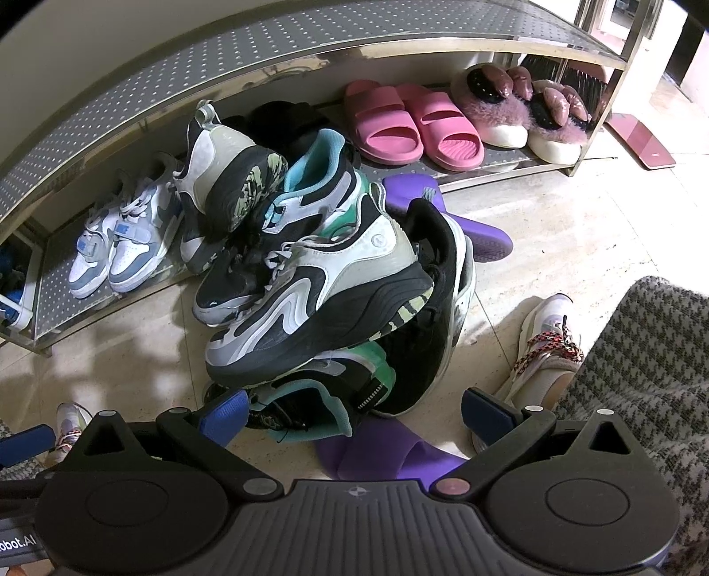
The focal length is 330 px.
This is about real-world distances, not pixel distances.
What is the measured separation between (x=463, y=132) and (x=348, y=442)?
0.506 meters

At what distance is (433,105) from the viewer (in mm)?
478

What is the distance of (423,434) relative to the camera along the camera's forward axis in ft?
1.310

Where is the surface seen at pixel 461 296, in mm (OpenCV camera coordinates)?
(126, -13, 390)

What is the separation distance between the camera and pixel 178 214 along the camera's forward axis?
0.482m

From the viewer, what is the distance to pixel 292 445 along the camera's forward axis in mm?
400

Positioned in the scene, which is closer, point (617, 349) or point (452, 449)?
point (617, 349)

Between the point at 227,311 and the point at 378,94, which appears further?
the point at 378,94

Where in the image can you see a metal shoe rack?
[89, 133]

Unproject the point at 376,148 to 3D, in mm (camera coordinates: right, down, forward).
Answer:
(28, -260, 492)

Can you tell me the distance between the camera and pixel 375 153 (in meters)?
0.493

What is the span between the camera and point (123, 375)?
17.98 inches

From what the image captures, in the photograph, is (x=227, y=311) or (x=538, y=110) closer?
(x=227, y=311)

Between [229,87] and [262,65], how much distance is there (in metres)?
0.038

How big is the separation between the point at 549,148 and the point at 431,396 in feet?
1.613

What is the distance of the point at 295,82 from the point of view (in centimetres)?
53.3

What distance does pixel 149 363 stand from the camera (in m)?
0.464

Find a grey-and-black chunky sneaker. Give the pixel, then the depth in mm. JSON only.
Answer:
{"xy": [310, 306], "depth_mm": 257}

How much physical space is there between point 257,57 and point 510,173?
1.586ft
